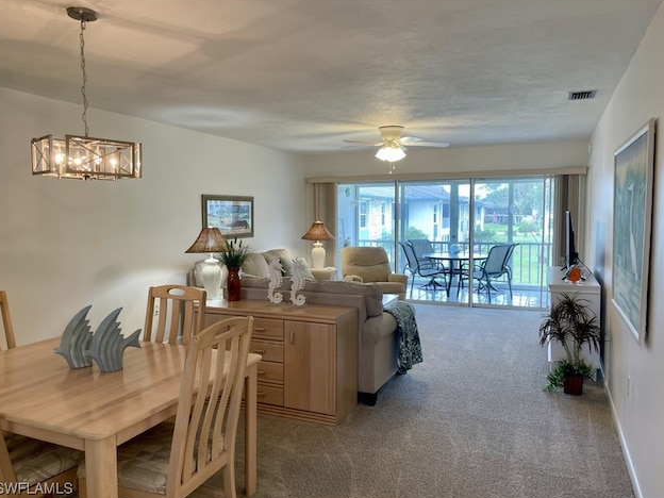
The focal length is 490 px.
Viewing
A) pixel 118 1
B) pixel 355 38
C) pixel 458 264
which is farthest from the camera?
pixel 458 264

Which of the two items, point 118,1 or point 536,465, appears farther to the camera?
point 536,465

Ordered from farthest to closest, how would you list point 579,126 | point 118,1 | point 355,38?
point 579,126
point 355,38
point 118,1

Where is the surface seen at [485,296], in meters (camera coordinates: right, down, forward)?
(2.36, 0.73, 7.58)

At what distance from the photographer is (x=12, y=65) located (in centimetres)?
321

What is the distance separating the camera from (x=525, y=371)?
14.7 ft

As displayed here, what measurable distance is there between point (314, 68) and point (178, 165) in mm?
2755

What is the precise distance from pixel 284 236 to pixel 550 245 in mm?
3933

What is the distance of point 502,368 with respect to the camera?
15.0 ft

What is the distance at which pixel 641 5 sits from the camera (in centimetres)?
227

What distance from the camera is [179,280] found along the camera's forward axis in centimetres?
555

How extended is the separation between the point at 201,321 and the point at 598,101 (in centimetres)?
373

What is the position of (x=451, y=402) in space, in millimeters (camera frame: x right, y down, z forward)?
(918, 1179, 3790)

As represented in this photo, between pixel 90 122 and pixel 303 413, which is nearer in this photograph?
pixel 303 413

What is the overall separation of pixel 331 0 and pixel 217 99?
217cm

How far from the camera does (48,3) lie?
7.48ft

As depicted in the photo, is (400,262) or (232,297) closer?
(232,297)

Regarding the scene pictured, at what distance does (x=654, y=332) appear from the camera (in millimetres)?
2204

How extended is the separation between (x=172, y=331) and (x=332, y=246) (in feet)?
17.9

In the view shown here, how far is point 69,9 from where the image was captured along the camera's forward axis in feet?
7.64

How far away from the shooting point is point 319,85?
12.2 feet

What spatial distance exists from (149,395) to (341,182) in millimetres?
6421

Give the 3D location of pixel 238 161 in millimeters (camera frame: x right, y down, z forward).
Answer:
(-1240, -1169, 6580)
